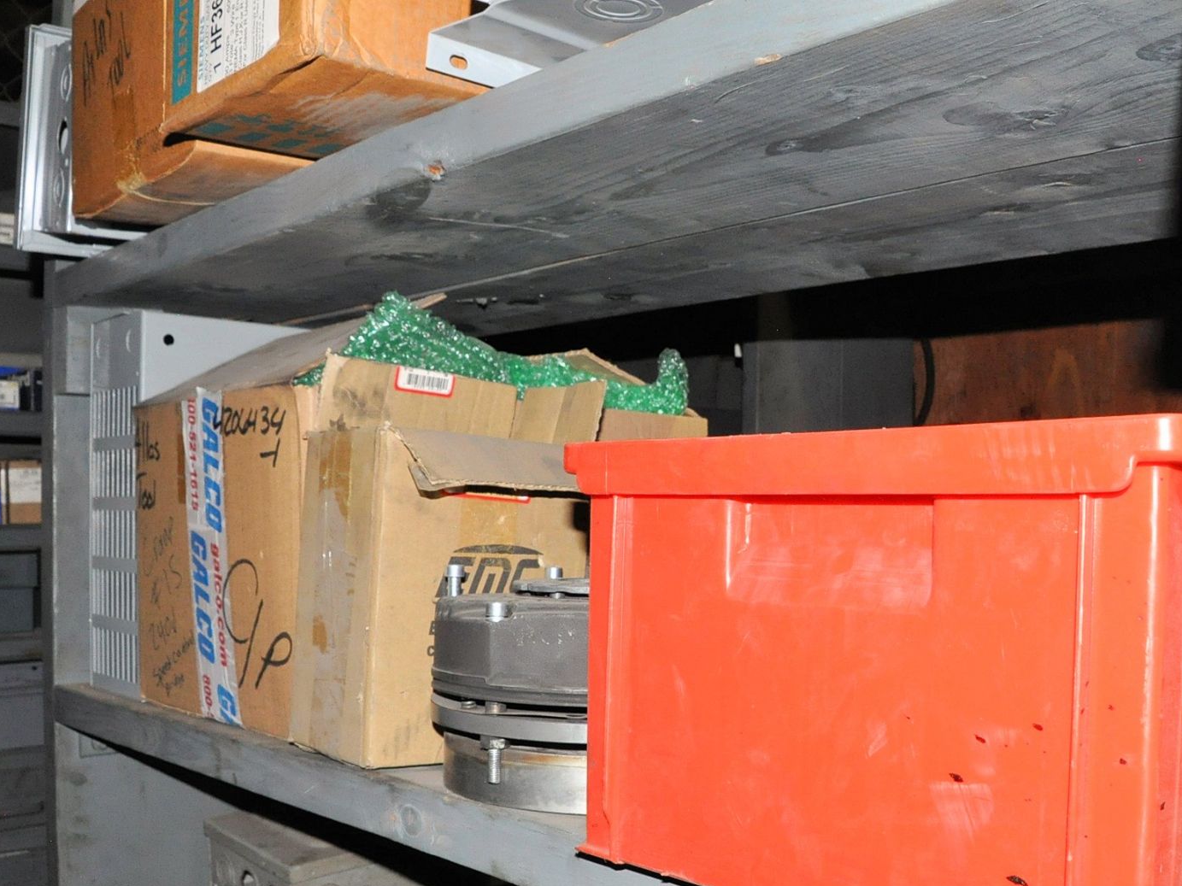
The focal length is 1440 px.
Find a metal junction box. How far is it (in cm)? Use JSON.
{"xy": [301, 880], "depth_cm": 137.8}
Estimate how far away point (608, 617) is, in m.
0.85
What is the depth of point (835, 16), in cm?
73.8
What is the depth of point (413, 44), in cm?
99.2
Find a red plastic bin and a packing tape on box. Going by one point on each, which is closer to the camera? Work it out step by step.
Red plastic bin: pixel (961, 684), depth ≈ 71.3 cm
Packing tape on box: pixel (209, 556), depth ≈ 124.7 cm
Compare the depths: 71.3 < 124.7
Answer: red plastic bin
